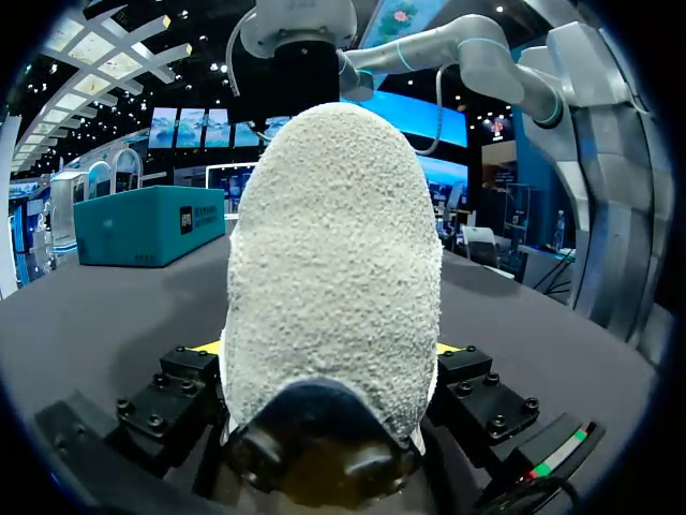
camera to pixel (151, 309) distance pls approximately 7.1 inches
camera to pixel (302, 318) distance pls approximately 2.2 inches
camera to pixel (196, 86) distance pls approximately 125.8 inches
